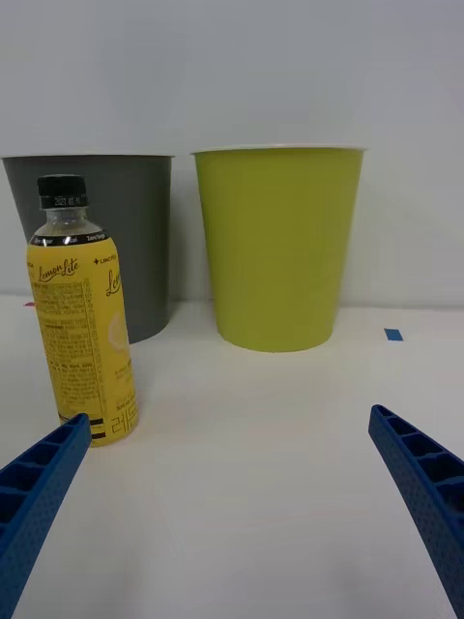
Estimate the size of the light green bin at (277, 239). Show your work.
Physical span: about 22.7 cm
Opposite edges: (278, 146), (278, 350)
Apparent span = 350 - 146 = 204 px
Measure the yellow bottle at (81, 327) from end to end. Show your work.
Physical span: about 20.3 cm
Opposite edges: (61, 175), (97, 445)
Apparent span = sqrt((97 - 61)^2 + (445 - 175)^2) = 272 px
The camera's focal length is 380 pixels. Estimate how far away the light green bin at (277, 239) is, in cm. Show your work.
Depth = focal length * physical span / apparent span = 380 * 22.7 / 204 = 42.3 cm
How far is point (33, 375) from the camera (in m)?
0.417
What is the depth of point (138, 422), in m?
0.335
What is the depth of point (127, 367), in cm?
30.3
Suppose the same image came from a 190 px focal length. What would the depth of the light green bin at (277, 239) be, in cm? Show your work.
Depth = focal length * physical span / apparent span = 190 * 22.7 / 204 = 21.1 cm
